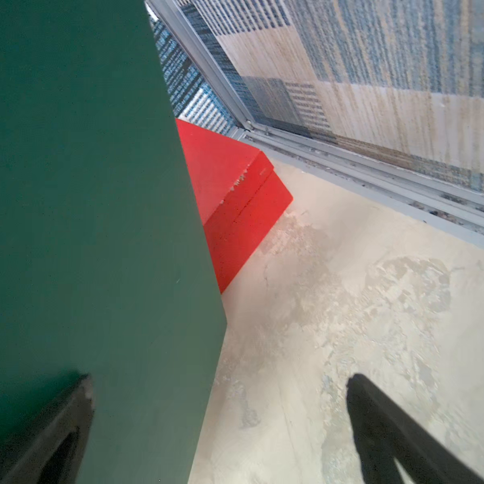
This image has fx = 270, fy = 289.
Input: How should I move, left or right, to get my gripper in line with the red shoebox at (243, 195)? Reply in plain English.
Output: Aligning the TCP with the red shoebox at (243, 195) requires a shift to the right.
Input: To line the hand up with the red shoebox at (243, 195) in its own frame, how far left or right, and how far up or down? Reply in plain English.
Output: The in-plane displacement from the gripper axis to the red shoebox at (243, 195) amounts to 29 mm right and 36 mm down.
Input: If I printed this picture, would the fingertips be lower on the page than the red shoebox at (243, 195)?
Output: Yes.
